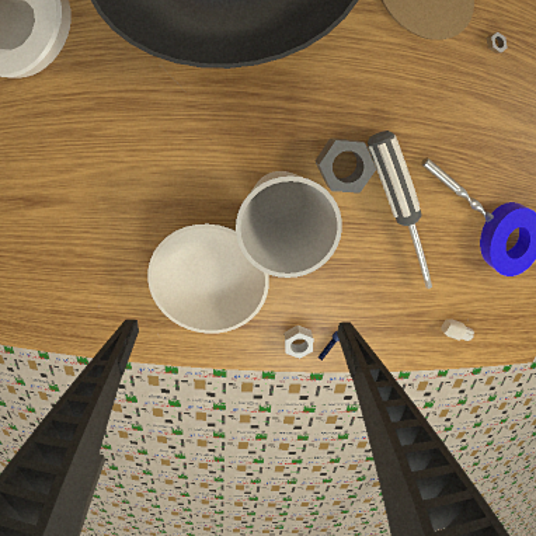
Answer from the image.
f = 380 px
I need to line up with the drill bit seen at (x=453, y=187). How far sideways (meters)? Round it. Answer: Right 0.18 metres
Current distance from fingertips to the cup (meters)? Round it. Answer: 0.17 metres
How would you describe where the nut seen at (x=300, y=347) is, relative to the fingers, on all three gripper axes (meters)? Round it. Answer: Right 0.06 metres, down 0.14 metres, forward 0.16 metres
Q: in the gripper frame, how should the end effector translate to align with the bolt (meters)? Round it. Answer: Right 0.09 metres, down 0.14 metres
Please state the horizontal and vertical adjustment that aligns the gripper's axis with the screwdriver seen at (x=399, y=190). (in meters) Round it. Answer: Right 0.12 metres, up 0.01 metres
